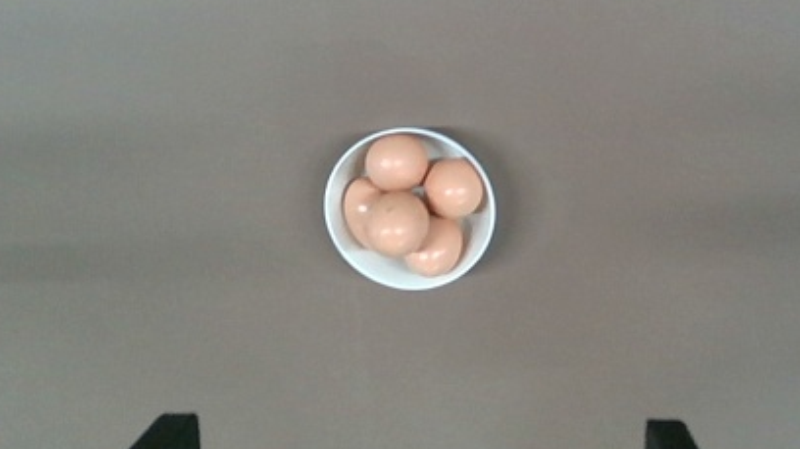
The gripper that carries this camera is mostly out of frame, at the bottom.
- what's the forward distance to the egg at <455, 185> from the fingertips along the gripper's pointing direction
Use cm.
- 35.6 cm
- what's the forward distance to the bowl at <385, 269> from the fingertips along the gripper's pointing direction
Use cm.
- 38.0 cm
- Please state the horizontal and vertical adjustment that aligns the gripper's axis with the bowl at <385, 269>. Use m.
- left: 0.054 m; down: 0.064 m
